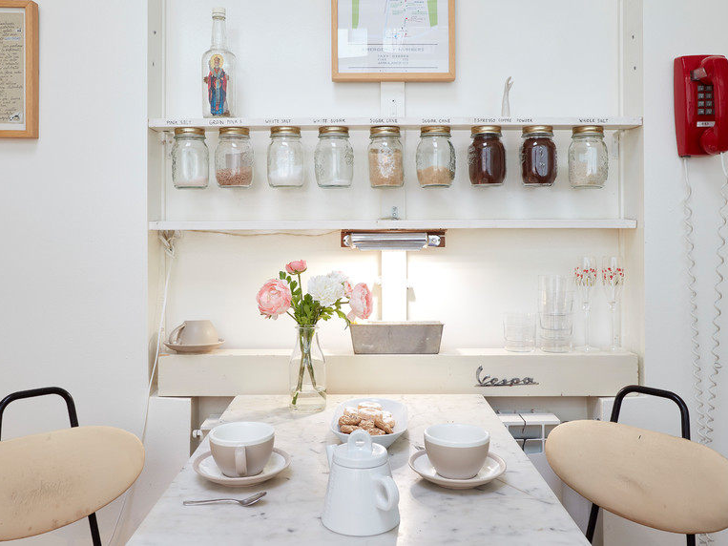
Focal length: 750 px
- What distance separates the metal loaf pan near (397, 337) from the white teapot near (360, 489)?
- approx 0.63 m
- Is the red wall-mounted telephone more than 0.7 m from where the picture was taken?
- Yes.
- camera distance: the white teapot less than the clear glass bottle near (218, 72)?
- Yes.
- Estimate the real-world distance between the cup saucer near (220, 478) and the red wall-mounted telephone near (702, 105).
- 1.26 m or so.
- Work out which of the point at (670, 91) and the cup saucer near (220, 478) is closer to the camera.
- The cup saucer near (220, 478) is closest.
